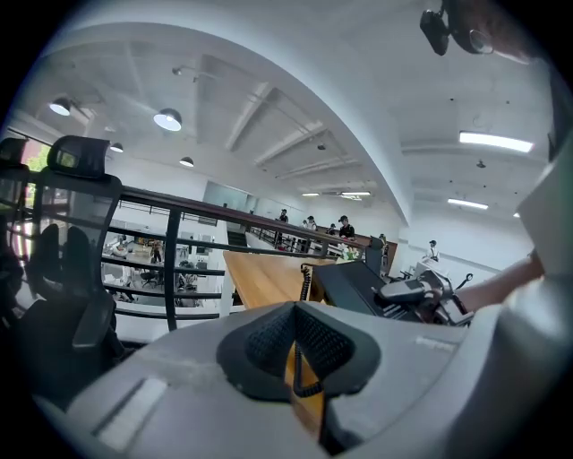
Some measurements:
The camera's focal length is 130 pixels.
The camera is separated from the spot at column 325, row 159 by 4.07 m.
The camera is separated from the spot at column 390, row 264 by 4.50 m.
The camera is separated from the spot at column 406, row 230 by 4.26 m.
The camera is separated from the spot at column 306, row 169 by 4.85 m.
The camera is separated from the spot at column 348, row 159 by 3.41 m.
